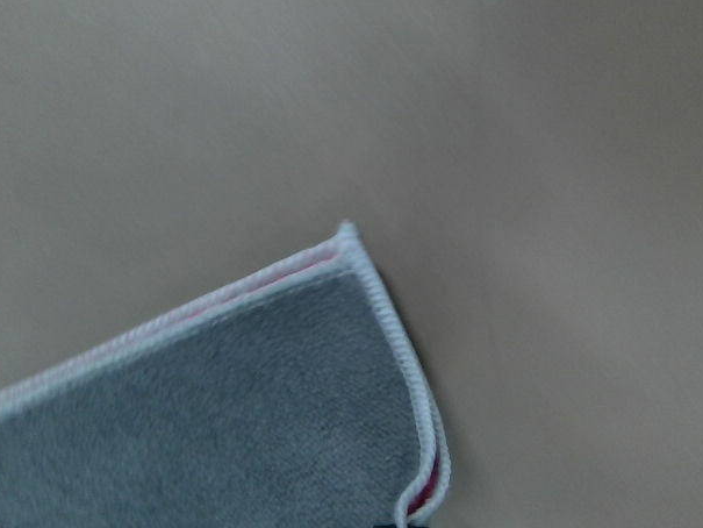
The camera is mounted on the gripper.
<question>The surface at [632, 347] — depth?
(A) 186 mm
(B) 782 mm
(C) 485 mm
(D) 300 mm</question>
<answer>(A)</answer>
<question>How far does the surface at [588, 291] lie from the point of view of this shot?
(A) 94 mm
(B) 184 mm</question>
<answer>(B)</answer>
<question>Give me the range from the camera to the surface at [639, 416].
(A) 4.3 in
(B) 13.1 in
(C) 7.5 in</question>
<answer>(C)</answer>
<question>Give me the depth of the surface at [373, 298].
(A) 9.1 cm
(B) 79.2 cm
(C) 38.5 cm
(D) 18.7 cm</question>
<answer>(D)</answer>
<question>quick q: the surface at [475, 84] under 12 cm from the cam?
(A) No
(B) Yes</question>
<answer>(A)</answer>
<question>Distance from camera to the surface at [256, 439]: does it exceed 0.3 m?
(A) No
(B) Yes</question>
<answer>(A)</answer>
